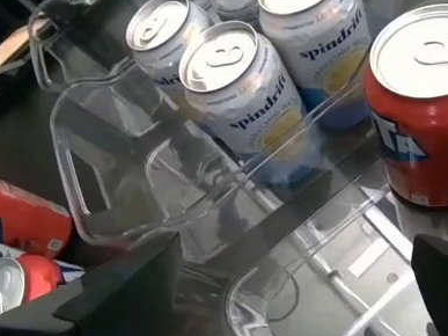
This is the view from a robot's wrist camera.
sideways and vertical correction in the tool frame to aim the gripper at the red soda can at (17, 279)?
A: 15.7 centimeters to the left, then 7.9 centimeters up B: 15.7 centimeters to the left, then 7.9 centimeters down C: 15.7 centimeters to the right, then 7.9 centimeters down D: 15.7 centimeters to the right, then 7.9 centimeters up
B: 15.7 centimeters to the left, then 7.9 centimeters down
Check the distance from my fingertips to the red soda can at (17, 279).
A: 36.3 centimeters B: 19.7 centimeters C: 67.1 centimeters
B: 19.7 centimeters
